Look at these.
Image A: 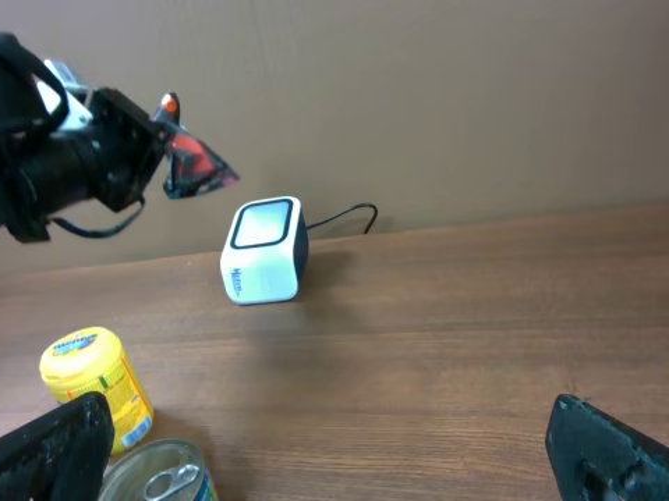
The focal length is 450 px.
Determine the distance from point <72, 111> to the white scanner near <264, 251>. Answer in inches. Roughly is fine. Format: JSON {"answer_in": 9}
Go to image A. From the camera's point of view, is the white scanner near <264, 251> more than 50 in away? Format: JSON {"answer": false}
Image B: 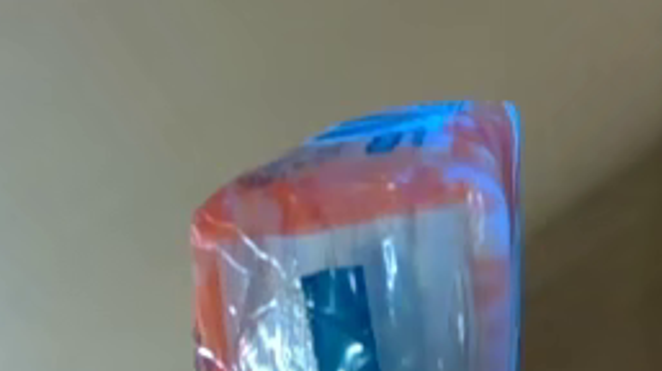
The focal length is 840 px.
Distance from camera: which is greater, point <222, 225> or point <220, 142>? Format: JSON {"answer": "point <220, 142>"}
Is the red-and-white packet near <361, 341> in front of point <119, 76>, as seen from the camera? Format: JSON {"answer": true}
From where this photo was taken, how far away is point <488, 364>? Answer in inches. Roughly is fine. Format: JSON {"answer_in": 3}
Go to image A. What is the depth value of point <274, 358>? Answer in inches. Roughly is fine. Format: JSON {"answer_in": 17}
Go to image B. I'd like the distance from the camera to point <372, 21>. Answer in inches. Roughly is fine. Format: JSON {"answer_in": 14}
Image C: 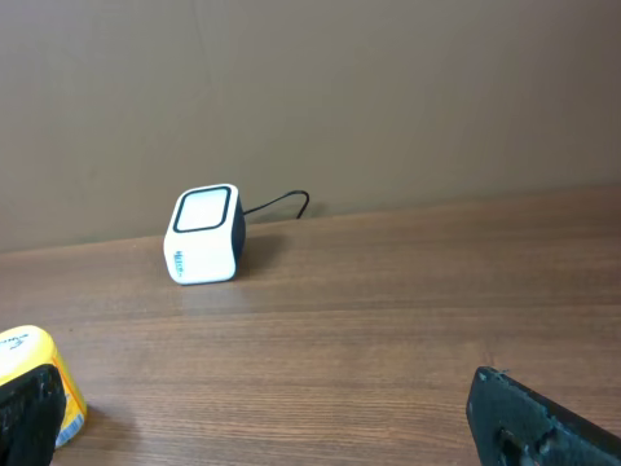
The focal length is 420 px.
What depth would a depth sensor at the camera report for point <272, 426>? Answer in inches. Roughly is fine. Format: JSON {"answer_in": 12}
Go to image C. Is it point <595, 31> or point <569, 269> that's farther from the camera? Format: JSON {"answer": "point <595, 31>"}
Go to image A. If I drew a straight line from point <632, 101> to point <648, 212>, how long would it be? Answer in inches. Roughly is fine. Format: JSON {"answer_in": 5}
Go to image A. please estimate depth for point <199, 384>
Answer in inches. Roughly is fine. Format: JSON {"answer_in": 17}
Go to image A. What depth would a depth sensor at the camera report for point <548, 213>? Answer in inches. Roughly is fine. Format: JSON {"answer_in": 24}
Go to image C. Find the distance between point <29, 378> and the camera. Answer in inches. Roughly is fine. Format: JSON {"answer_in": 3}
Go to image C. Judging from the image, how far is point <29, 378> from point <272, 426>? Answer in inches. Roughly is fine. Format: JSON {"answer_in": 10}
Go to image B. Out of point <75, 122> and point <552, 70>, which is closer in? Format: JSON {"answer": "point <75, 122>"}
